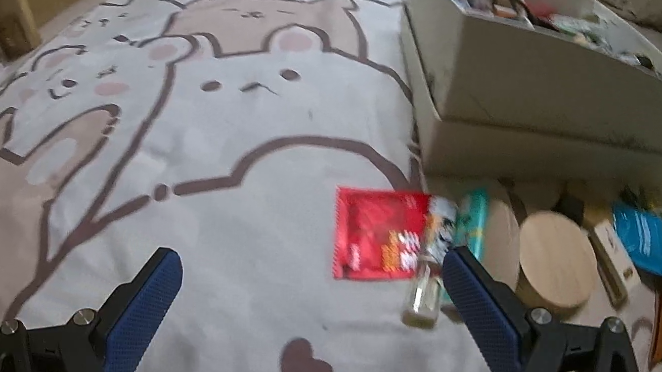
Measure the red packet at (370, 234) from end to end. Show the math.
Actual size ~ 5.0 cm
Opposite edges: (335, 232), (420, 238)
Apparent size = sqrt((420 - 335)**2 + (238 - 232)**2) = 85 px
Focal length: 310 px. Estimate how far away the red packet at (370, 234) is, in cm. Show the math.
Depth = focal length * actual size / apparent size = 310 * 5.0 / 85 = 18.2 cm
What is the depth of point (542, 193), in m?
0.185
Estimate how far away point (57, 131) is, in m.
0.238
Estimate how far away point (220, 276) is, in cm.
15.5
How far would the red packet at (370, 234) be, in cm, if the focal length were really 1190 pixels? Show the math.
Depth = focal length * actual size / apparent size = 1190 * 5.0 / 85 = 70.0 cm
